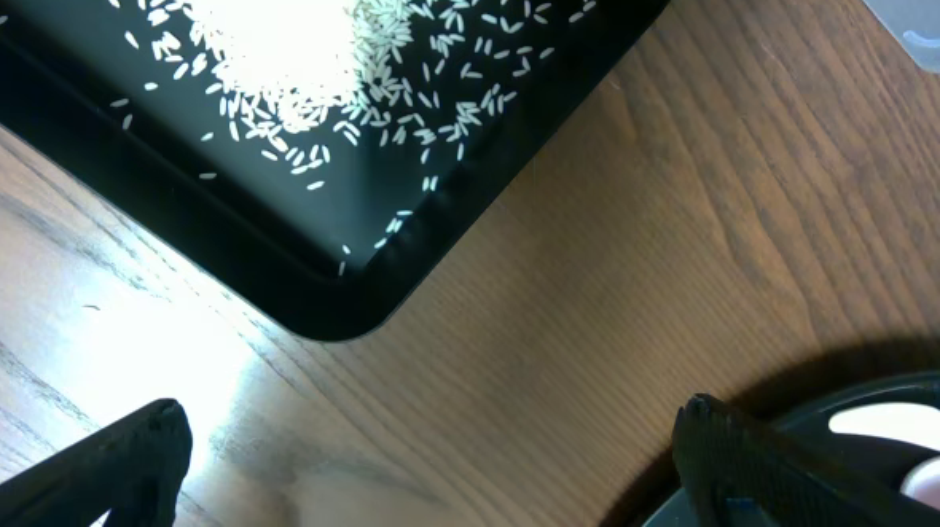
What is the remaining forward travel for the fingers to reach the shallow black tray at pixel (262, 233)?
11 cm

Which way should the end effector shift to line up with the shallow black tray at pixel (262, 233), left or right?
Left

